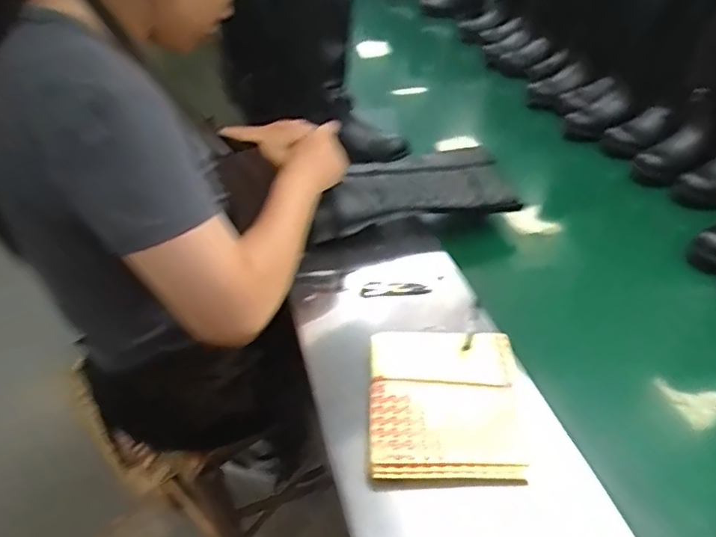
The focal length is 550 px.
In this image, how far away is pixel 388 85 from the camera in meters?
2.770

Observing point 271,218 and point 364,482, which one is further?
point 271,218

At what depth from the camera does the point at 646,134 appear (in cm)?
113.6

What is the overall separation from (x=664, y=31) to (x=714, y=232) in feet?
1.928

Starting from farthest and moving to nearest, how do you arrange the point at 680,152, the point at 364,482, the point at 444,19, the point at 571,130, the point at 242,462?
1. the point at 444,19
2. the point at 571,130
3. the point at 242,462
4. the point at 680,152
5. the point at 364,482

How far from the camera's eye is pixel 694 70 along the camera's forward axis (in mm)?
1126

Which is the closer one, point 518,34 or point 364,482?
point 364,482

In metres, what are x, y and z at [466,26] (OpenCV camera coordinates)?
(0.360, -0.796, 1.845)

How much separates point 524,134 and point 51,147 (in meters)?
1.044

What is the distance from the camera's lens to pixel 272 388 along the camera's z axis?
807 mm

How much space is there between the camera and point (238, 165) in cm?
69.4

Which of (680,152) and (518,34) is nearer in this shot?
(680,152)

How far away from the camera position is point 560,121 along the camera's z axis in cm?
130.6

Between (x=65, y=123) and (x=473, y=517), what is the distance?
1.787 feet

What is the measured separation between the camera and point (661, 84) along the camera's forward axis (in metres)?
1.199

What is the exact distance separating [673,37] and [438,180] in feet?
2.318

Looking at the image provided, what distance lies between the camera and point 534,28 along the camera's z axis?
161.9cm

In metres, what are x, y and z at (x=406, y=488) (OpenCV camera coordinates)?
(0.048, 0.216, 0.528)

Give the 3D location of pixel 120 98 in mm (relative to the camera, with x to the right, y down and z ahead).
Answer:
(-209, -149, 505)

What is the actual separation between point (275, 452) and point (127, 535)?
46.1cm

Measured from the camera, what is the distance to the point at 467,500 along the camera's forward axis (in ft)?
1.725

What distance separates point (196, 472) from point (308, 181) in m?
0.485

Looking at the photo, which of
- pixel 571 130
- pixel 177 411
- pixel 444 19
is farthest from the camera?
pixel 444 19
